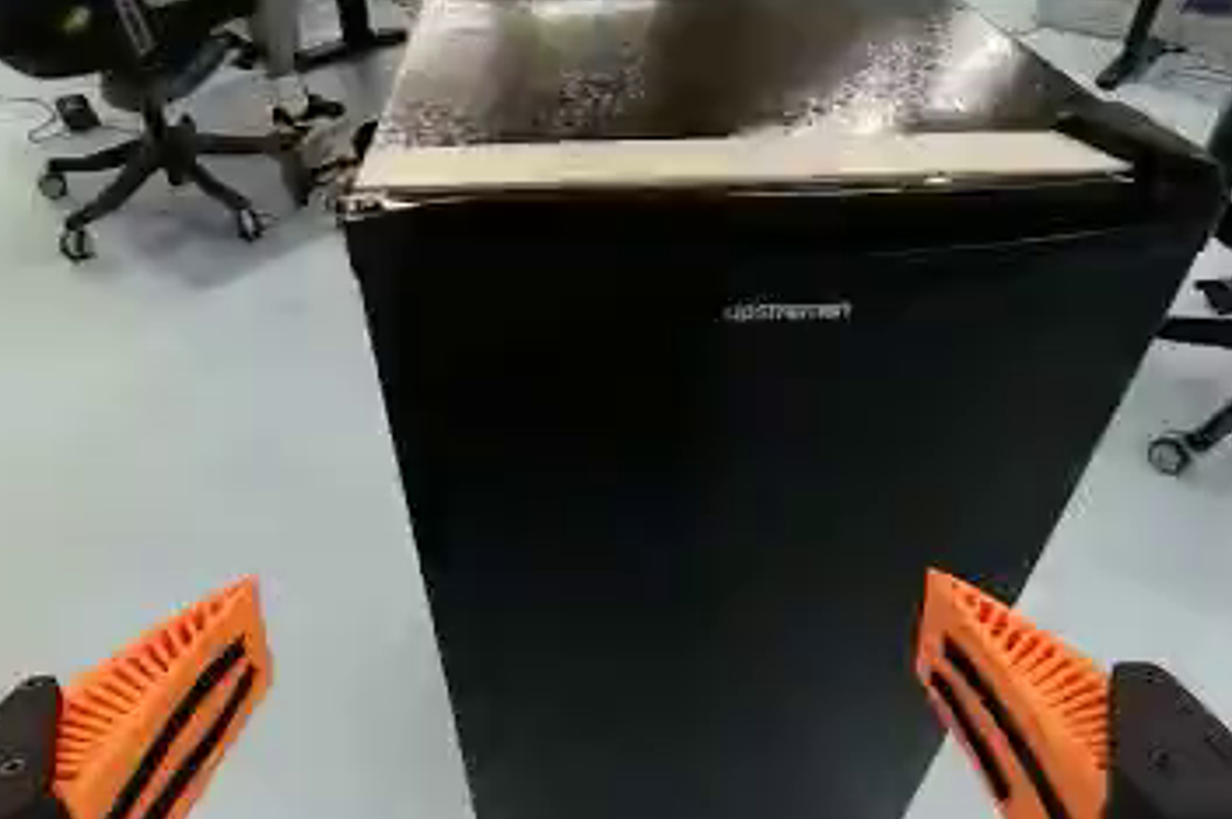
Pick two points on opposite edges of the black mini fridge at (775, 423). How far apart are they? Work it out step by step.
True size ≈ 45.1 cm
Opposite edges: (392, 434), (1106, 414)
Apparent size = √((1106 − 392)² + (434 − 414)²) = 714 px
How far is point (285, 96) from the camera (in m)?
2.430
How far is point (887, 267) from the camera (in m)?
0.454
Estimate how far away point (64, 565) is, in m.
1.261
